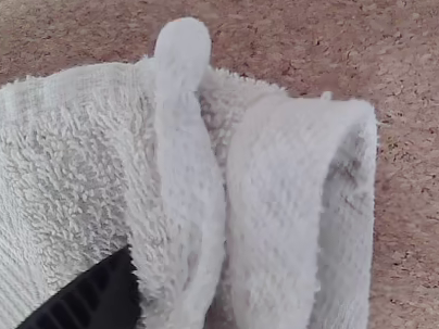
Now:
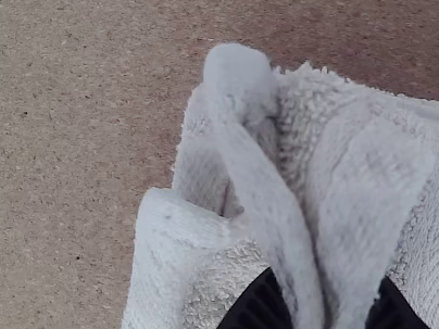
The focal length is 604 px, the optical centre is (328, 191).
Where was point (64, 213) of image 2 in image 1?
out of view
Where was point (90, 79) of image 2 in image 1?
out of view
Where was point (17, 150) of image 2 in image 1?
out of view
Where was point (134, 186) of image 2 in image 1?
out of view
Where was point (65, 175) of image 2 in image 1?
out of view
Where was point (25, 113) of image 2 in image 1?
out of view
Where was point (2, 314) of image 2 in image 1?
out of view
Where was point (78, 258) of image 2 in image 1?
out of view
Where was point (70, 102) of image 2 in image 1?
out of view
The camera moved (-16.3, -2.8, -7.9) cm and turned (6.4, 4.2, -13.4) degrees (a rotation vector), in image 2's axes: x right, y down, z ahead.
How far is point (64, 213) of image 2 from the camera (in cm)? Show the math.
Same point in image 1: out of view, so can't triangulate
Depth by eye ≈ 18.6 cm
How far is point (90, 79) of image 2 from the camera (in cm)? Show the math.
Same point in image 1: out of view, so can't triangulate
Depth by eye ≈ 18.4 cm
